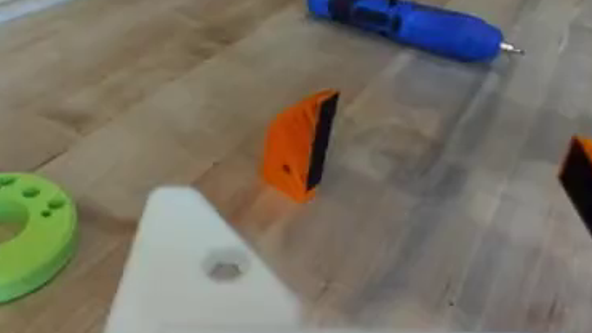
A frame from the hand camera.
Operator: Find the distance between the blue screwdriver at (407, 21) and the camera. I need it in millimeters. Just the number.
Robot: 587
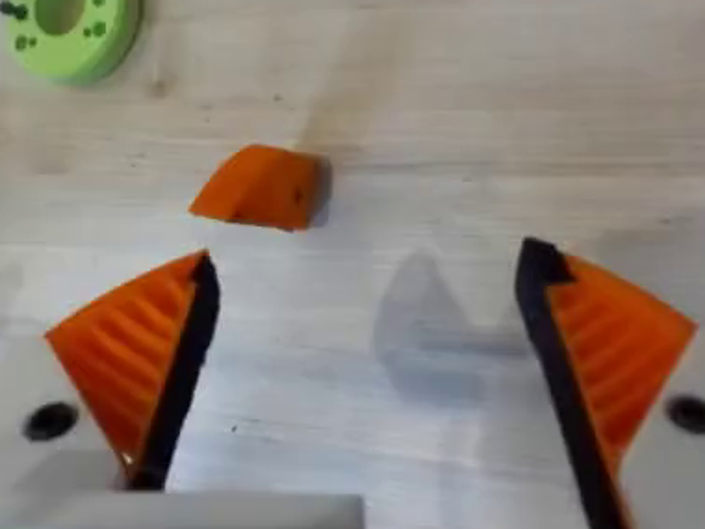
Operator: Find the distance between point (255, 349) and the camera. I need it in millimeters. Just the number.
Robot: 380
